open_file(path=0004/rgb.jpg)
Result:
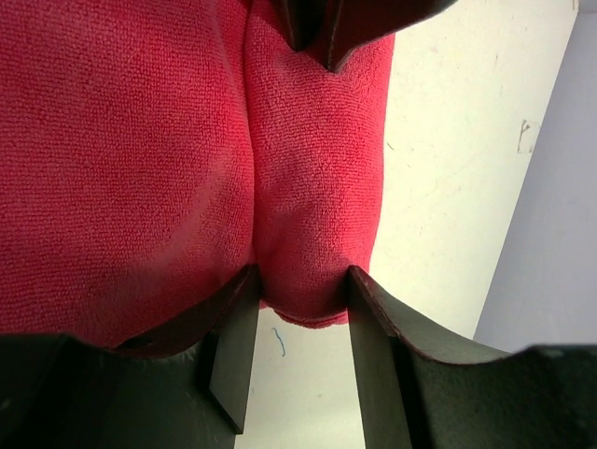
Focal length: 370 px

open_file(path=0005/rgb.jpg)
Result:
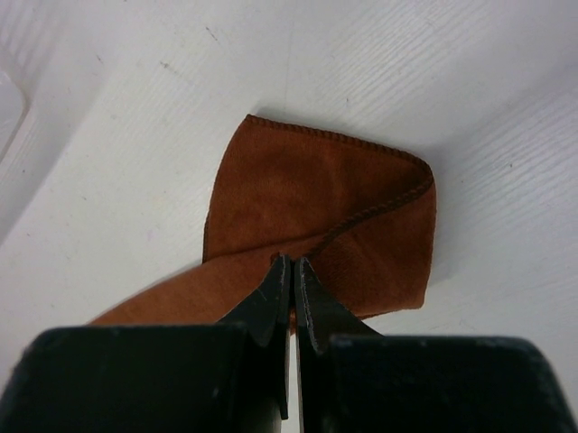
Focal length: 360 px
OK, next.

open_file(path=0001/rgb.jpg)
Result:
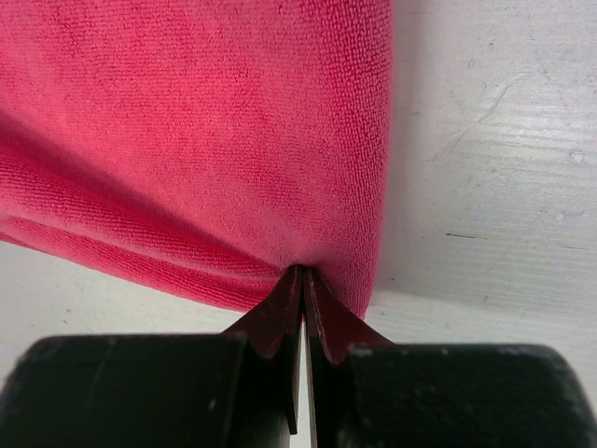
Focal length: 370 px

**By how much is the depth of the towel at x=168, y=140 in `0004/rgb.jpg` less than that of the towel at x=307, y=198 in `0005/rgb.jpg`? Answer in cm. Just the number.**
12.7

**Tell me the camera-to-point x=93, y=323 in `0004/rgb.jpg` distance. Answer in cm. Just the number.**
11.0

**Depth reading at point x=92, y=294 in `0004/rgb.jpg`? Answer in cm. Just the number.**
10.7

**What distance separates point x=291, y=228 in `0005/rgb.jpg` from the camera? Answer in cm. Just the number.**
24.9

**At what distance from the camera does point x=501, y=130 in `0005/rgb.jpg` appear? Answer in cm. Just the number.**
18.8

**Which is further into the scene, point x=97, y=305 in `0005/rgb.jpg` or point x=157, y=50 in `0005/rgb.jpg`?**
point x=97, y=305 in `0005/rgb.jpg`

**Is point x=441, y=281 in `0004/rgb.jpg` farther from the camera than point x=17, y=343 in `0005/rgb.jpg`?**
no

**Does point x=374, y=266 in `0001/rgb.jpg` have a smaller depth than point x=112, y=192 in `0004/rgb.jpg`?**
no

